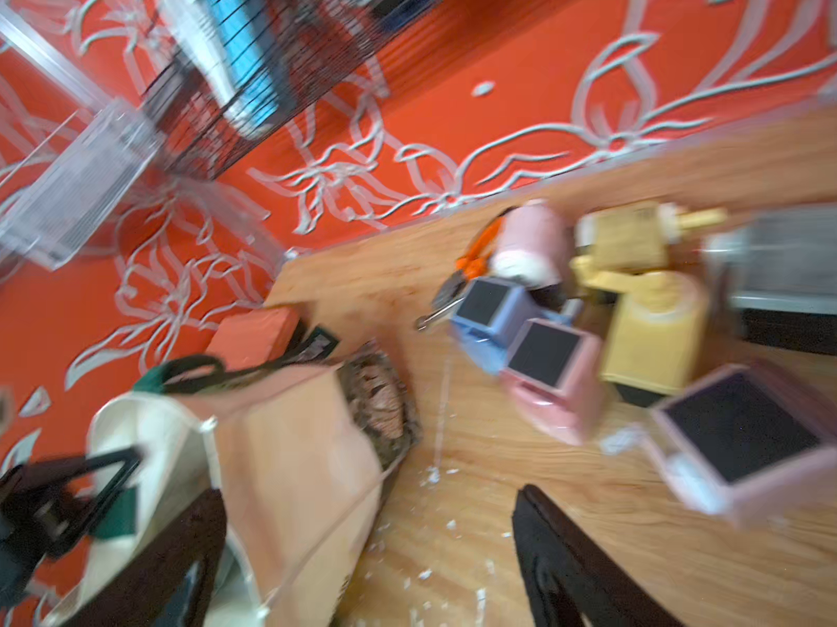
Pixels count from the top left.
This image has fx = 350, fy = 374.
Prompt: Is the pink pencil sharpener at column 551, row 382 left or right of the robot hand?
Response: right

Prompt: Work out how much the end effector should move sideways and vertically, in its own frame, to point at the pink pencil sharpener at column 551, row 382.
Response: 0.128 meters to the right; 0.070 meters down

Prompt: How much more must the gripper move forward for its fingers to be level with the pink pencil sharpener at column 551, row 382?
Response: 0.142 meters

